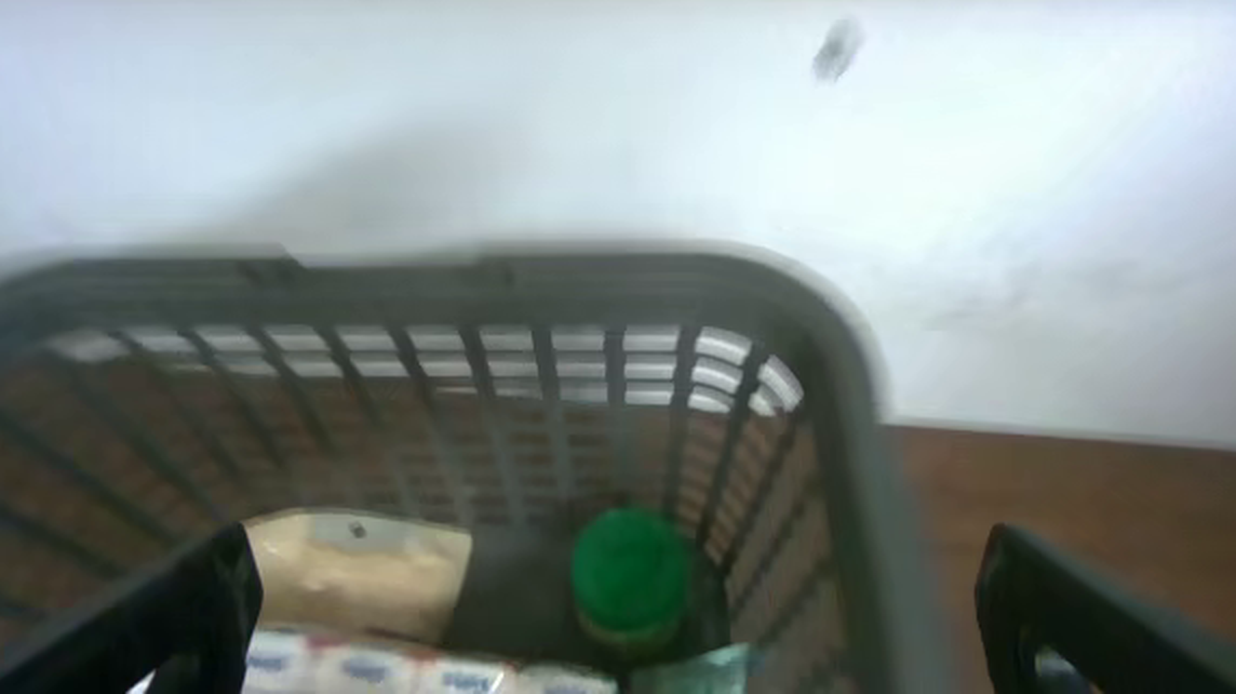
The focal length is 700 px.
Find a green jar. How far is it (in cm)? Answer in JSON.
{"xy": [629, 574], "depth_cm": 43.8}
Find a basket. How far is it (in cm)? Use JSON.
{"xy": [489, 394], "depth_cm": 39.5}
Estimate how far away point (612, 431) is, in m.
0.42
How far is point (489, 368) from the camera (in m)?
0.38
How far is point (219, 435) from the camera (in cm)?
43.1
